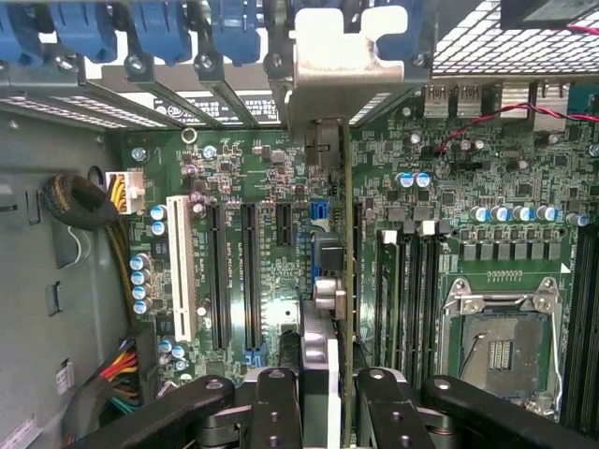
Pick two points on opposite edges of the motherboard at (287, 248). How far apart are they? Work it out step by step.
True span ≈ 27.4 cm
Edge pixels: (130, 237), (575, 269)
Span in pixels = √((575 − 130)² + (269 − 237)²) = 446 px
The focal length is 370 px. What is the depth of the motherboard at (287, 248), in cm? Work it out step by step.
Distance from the camera = focal length × true span / span in pixels = 370 × 27.4 / 446 = 22.7 cm
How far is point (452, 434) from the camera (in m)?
0.092
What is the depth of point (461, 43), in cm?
13.4
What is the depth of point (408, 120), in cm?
21.1
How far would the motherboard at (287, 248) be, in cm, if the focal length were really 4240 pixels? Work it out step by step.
Distance from the camera = focal length × true span / span in pixels = 4240 × 27.4 / 446 = 260.5 cm
